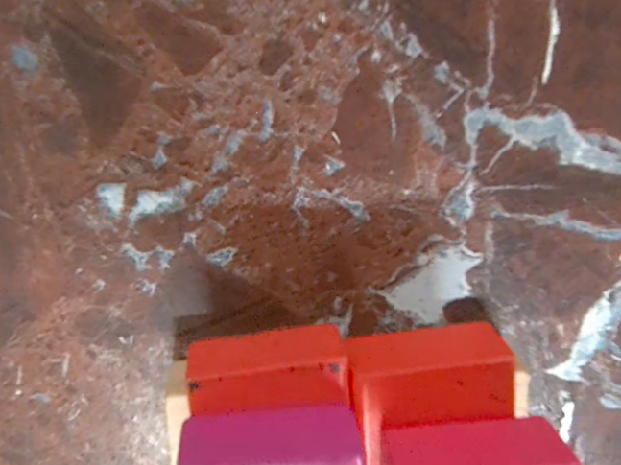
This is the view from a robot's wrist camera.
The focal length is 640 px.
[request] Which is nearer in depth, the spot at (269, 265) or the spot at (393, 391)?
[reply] the spot at (393, 391)
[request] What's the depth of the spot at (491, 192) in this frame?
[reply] 0.140 meters
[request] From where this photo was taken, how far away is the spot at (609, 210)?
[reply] 0.144 meters
